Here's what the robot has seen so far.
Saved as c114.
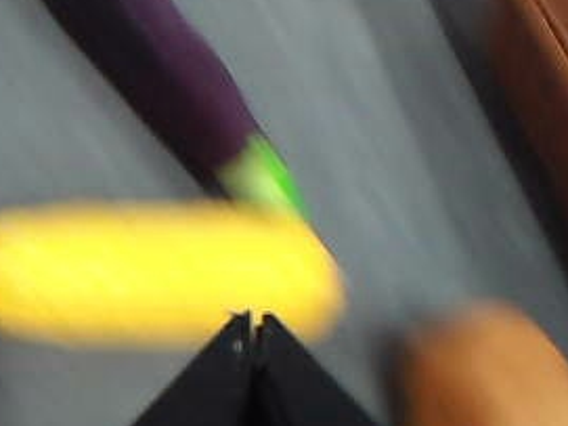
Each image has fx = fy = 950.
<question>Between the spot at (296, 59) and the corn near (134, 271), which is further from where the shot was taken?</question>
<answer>It's the spot at (296, 59).</answer>
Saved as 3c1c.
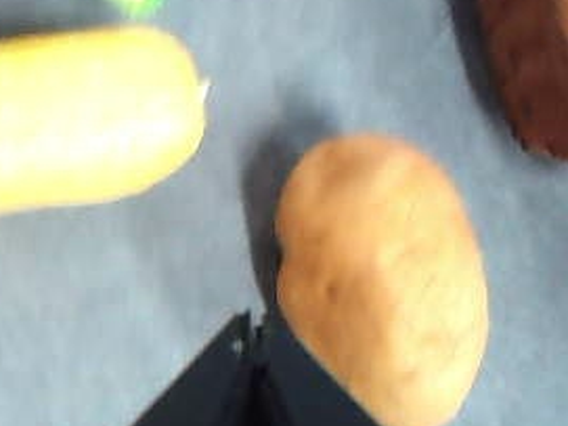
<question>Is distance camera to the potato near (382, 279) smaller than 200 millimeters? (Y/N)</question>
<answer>N</answer>
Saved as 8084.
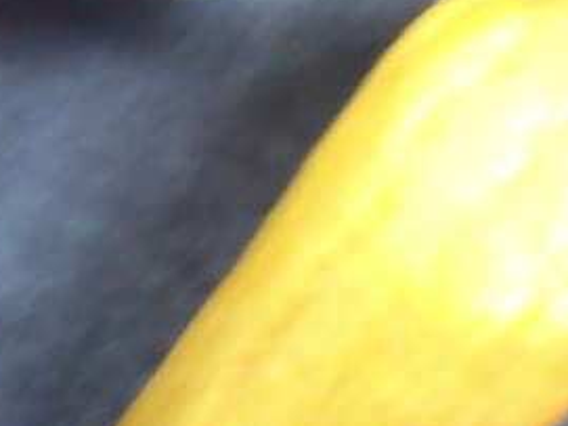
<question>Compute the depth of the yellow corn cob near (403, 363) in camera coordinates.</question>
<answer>Somewhere near 102 millimeters.</answer>
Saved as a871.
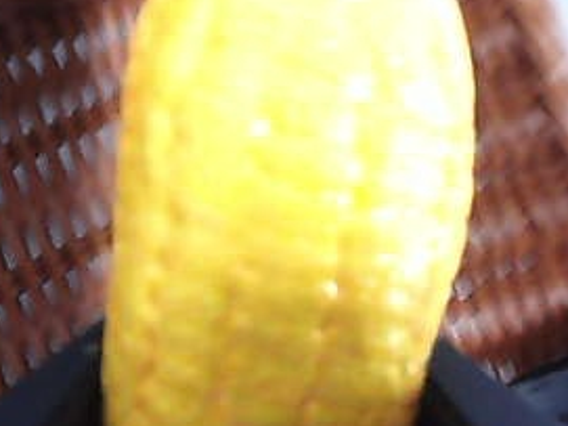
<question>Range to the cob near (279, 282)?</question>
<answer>Its depth is about 112 millimeters.</answer>
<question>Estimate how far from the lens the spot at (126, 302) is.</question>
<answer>It's roughly 121 millimeters from the lens.</answer>
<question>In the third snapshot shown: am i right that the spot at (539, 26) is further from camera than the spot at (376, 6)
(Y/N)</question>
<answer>N</answer>
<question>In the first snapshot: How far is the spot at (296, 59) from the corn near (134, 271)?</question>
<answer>The distance is about 192 millimeters.</answer>
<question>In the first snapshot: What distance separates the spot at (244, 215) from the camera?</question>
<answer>362 millimeters, roughly.</answer>
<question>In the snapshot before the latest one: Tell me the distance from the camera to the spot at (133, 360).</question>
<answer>Maybe 147 millimeters.</answer>
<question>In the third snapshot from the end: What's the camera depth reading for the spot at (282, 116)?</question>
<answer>The depth is 324 millimeters.</answer>
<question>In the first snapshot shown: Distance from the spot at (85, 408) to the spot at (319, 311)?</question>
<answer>I get 84 millimeters.</answer>
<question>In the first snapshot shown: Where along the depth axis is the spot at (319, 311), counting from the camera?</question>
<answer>It's about 326 millimeters away.</answer>
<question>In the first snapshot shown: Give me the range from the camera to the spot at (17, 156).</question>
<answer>340 millimeters.</answer>
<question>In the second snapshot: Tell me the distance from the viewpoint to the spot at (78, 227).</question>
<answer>That's 269 millimeters.</answer>
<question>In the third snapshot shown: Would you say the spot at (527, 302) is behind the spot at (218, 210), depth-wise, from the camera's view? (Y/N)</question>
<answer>N</answer>
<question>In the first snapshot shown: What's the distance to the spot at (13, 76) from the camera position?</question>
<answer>That's 361 millimeters.</answer>
